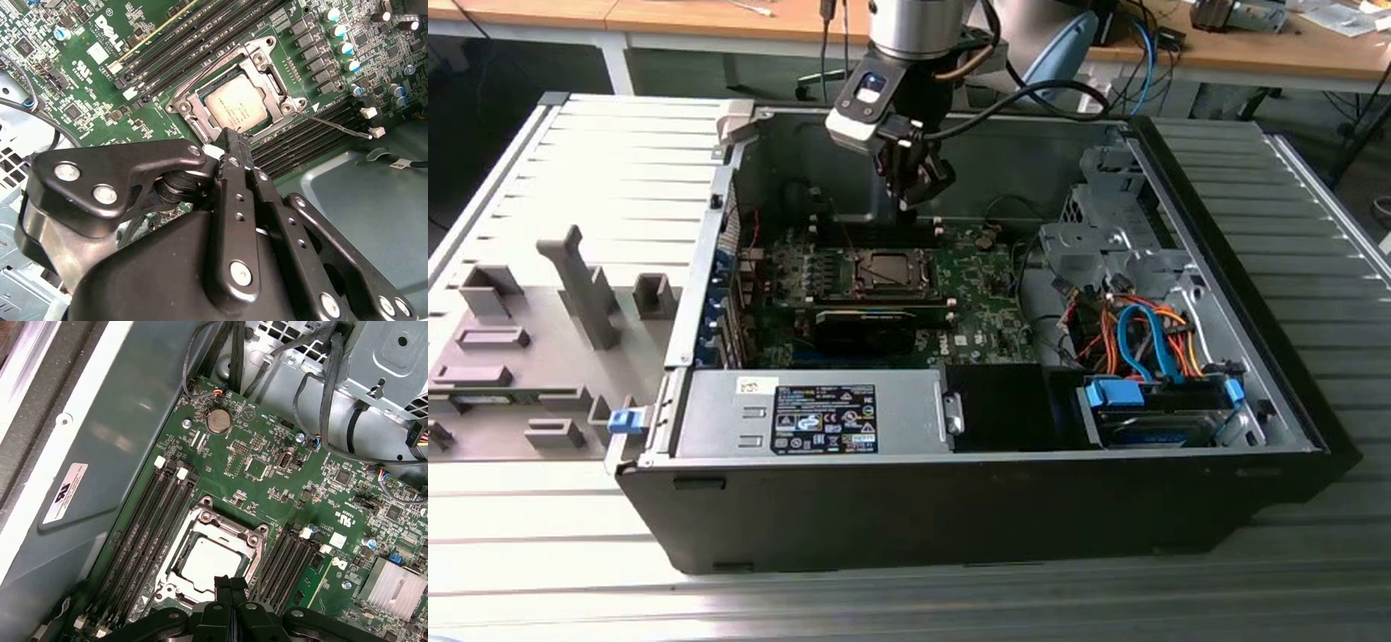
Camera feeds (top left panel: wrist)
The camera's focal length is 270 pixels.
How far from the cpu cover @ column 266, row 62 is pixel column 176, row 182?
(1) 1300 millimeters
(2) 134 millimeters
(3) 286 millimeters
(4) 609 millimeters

(2)

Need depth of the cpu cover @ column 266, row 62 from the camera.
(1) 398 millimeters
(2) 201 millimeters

(2)

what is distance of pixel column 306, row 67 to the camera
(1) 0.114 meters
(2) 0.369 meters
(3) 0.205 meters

(3)

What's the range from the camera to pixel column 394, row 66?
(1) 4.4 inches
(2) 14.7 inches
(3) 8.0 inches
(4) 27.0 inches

(3)

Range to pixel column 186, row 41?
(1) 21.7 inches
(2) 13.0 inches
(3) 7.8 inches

(3)

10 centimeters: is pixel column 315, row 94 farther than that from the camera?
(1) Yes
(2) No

(1)

